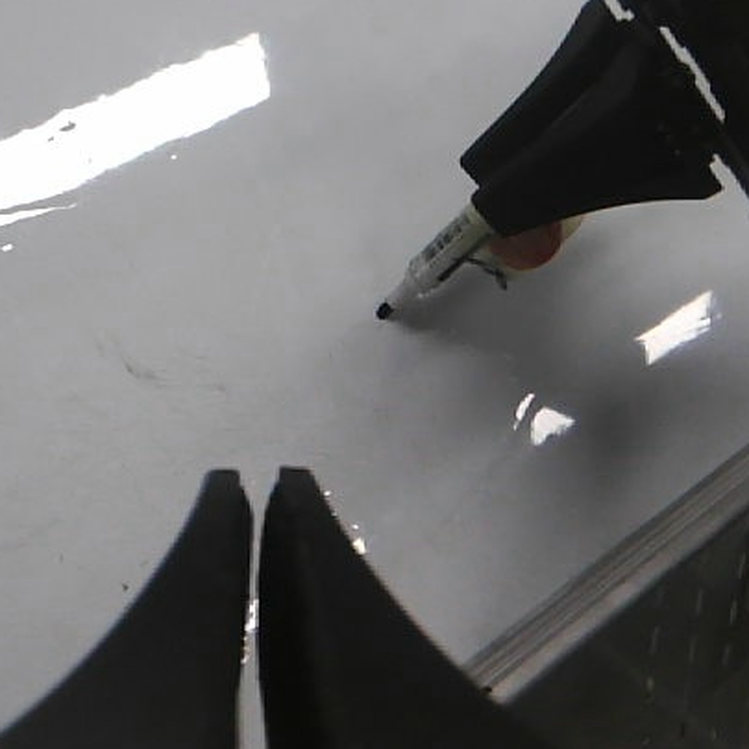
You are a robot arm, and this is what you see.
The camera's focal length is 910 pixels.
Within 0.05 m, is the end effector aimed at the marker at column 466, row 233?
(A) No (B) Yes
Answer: (A)
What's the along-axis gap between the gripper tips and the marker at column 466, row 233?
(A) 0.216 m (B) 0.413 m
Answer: (A)
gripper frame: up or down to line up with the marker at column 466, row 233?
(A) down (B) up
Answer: (A)
